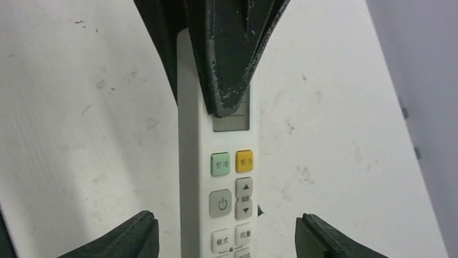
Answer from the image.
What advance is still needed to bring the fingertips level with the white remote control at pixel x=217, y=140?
2.6 centimeters.
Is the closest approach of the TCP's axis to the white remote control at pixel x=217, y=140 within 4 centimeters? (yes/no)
Yes
